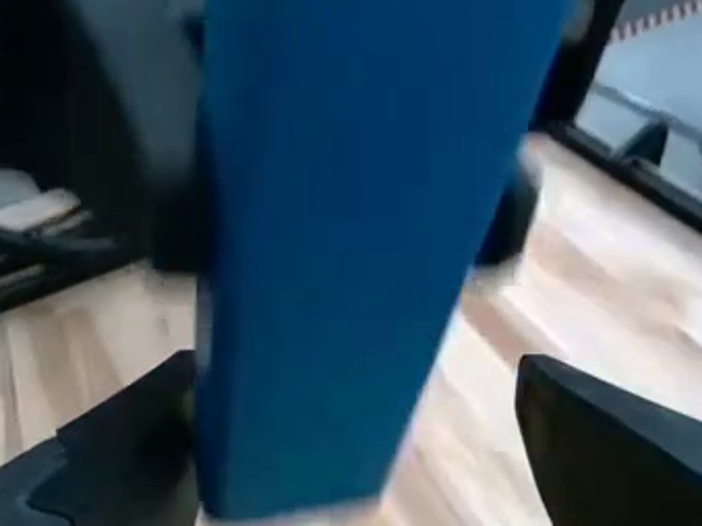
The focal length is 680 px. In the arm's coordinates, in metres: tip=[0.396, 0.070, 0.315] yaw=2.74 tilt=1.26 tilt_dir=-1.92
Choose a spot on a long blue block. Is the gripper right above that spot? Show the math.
Long blue block: pixel (359, 137)
Going straight down, the gripper lands: below the picture
Error right in the picture ~ 0.003 m
Error up in the picture ~ -0.022 m (as if seen from straight overhead; perspective puts the point's pixel above the landing spot)
Picture right, in the arm's axes = (cos(yaw), sin(yaw)) = (cos(2.74), sin(2.74)) = (-0.920, 0.391)
Picture up, in the arm's axes = (-sin(yaw), cos(yaw)) = (-0.391, -0.920)
Move = error right * picture right + error up * picture up = 0.003 * (-0.920, 0.391) + (-0.022) * (-0.391, -0.920) = (0.006, 0.021) m
Goal = tip + move = (0.396, 0.070) + (0.006, 0.021) = (0.402, 0.091) m
Distance to move = sqrt(0.006**2 + 0.021**2) = 0.022 m
Lined up (within 0.02 m)? 0.022 >= 0.02, so no
